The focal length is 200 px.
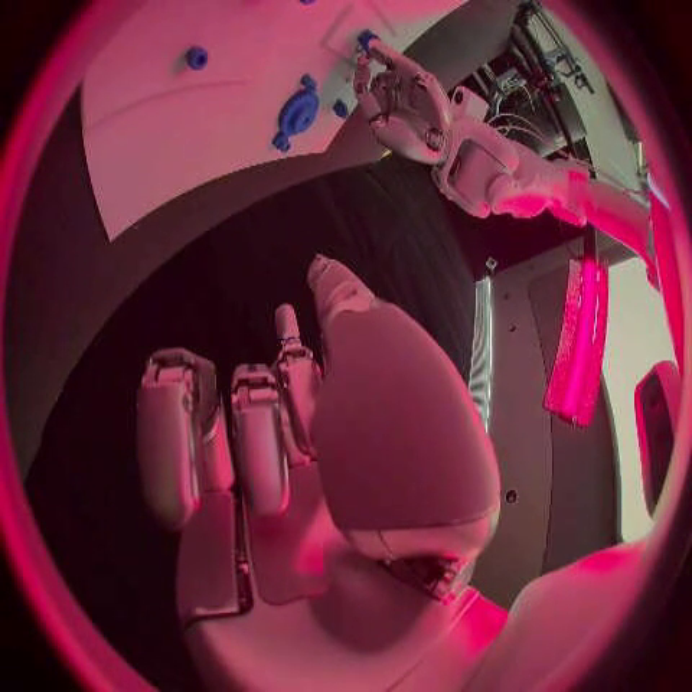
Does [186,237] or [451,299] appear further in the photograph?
[451,299]

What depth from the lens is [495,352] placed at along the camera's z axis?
163.5cm

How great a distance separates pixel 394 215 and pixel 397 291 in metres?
0.494

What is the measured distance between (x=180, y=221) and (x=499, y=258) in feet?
10.640

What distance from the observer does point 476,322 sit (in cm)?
204.3

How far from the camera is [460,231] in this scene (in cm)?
220.2

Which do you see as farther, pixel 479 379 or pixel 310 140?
pixel 479 379

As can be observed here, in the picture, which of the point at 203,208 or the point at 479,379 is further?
the point at 479,379

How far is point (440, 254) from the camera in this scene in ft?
5.473

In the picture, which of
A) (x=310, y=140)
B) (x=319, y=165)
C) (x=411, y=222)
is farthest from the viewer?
(x=411, y=222)

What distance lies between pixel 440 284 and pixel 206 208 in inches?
68.70

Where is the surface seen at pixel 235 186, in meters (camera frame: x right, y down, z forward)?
(-0.165, -0.201, 0.241)

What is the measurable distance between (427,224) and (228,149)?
1.865m

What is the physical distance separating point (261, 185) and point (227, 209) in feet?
0.243

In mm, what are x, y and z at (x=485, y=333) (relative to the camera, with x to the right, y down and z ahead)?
(1659, -110, 1859)

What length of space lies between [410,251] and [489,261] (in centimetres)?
194.2

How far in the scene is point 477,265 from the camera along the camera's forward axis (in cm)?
234.6

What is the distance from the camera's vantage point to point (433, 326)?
4.512 feet

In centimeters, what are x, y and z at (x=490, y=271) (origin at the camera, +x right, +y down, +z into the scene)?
(222.8, -87.8, 228.3)

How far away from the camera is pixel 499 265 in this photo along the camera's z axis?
215.4cm

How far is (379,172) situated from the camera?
1.207 metres

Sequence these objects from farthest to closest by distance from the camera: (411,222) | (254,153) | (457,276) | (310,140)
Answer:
(457,276) > (411,222) > (310,140) > (254,153)

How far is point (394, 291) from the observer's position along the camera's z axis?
1112 mm
